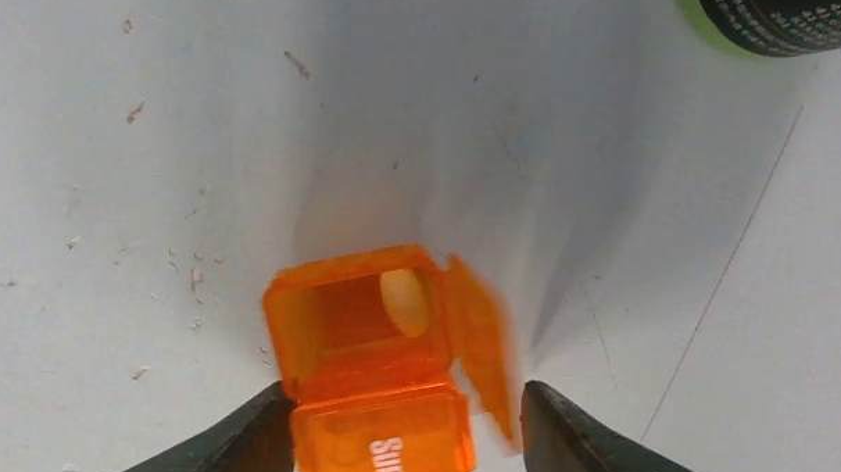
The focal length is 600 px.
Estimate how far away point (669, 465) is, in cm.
9.2
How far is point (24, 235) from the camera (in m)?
0.137
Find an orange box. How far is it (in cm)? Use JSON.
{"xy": [379, 317], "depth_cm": 13.8}
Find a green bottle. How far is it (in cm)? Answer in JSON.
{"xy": [759, 22], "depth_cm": 11.7}
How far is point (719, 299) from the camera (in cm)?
16.0
